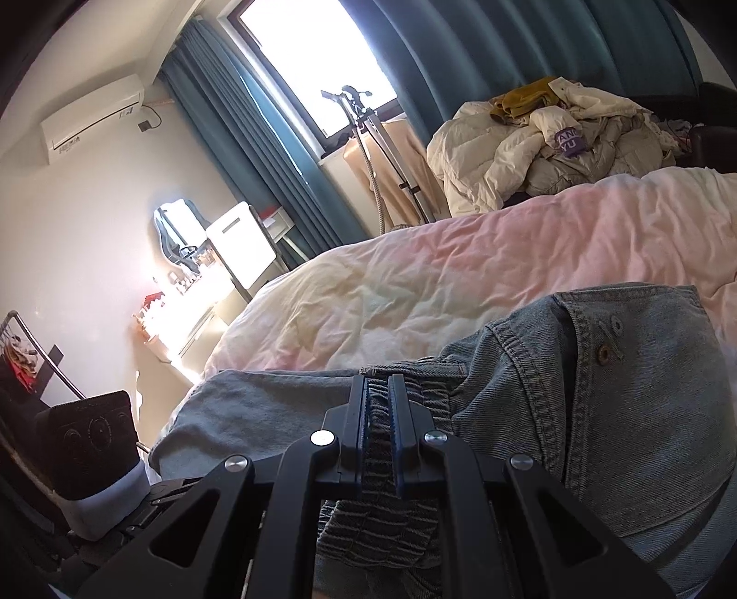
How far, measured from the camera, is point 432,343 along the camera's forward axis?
32.2cm

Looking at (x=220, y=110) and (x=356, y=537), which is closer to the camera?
(x=356, y=537)

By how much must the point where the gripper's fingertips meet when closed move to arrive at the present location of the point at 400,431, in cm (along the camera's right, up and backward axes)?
(0.7, -0.1, 4.6)

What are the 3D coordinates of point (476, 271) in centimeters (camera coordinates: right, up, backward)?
(13.3, 5.1, -35.3)

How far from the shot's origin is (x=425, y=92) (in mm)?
998

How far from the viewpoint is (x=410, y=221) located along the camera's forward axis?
1478mm

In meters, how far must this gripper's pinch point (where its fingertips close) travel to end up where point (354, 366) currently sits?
0.223

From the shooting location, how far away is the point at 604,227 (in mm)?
263

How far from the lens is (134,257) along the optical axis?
3.726 ft

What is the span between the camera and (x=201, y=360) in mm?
1122

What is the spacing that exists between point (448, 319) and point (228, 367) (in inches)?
16.98

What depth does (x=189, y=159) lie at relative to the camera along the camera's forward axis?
4.677ft

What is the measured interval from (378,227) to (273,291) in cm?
118.0

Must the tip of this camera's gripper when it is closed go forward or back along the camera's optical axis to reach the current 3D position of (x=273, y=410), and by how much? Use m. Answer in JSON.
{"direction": "forward", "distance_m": 0.205}

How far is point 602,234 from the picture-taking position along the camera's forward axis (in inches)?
10.24

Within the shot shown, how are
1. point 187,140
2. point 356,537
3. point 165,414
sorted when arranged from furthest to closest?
point 187,140 → point 165,414 → point 356,537

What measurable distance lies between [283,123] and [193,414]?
162.7 centimetres

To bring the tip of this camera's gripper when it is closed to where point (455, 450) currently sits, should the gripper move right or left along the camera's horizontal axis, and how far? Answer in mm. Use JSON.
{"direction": "right", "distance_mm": 22}

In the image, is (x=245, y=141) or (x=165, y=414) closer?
(x=165, y=414)

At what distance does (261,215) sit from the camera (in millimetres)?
1679

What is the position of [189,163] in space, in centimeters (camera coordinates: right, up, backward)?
(-126.4, 99.6, -142.6)

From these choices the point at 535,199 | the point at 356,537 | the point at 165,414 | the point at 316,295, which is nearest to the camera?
the point at 356,537

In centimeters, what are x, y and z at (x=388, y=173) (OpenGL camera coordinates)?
(6.6, 68.0, -129.7)

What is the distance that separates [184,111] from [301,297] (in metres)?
2.078

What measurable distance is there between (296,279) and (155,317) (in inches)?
39.00

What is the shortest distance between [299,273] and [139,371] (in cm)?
125.9
